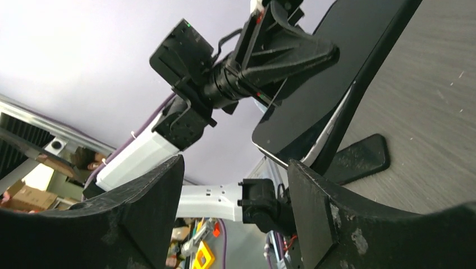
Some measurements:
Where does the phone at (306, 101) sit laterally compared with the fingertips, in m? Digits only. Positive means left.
-0.052
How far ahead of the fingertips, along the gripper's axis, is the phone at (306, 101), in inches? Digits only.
2.0
